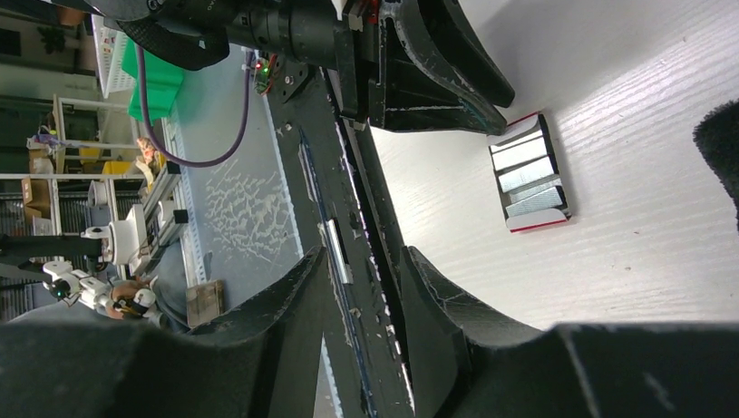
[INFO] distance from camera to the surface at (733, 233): 18.6 cm.
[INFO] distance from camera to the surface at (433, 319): 7.9 cm.
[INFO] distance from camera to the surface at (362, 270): 38.9 cm.
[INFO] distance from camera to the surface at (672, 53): 19.9 cm.
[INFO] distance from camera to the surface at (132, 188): 346.2 cm.
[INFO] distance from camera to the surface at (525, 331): 7.0 cm.
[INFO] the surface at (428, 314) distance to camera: 8.4 cm.
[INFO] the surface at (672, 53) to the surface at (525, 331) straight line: 20.7 cm.
